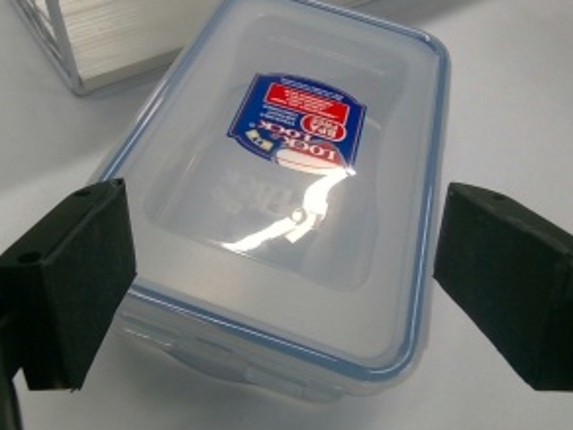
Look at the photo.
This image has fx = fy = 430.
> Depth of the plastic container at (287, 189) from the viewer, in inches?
6.1 in
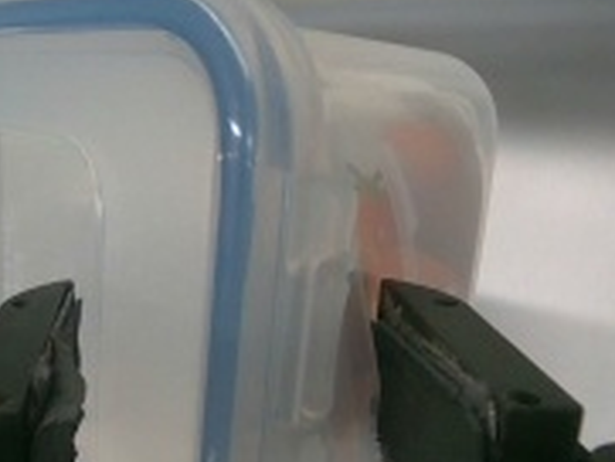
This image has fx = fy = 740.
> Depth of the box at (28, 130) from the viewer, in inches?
4.5 in
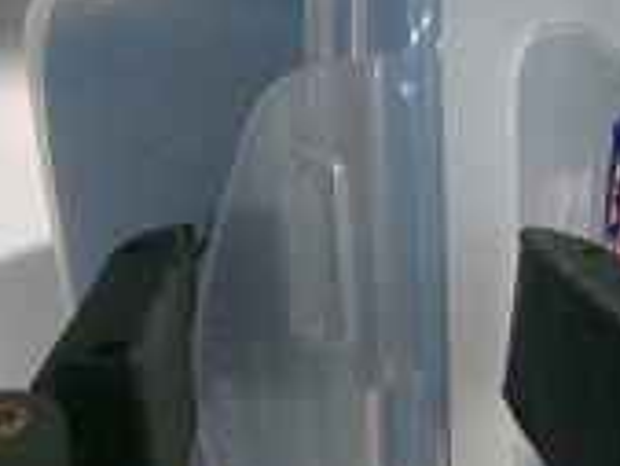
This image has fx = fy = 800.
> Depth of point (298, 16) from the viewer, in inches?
4.1 in
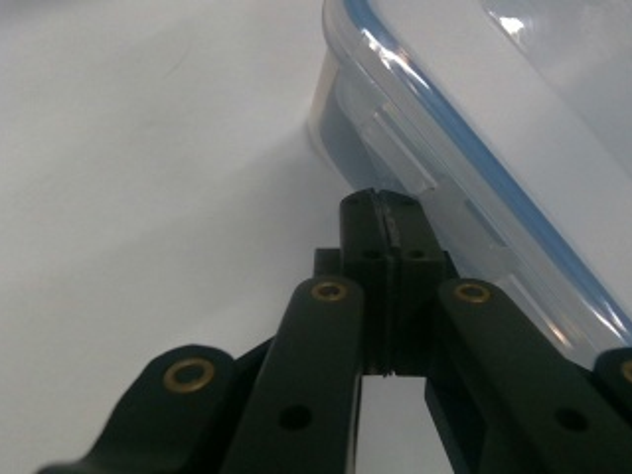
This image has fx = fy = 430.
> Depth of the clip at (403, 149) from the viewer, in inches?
4.1 in
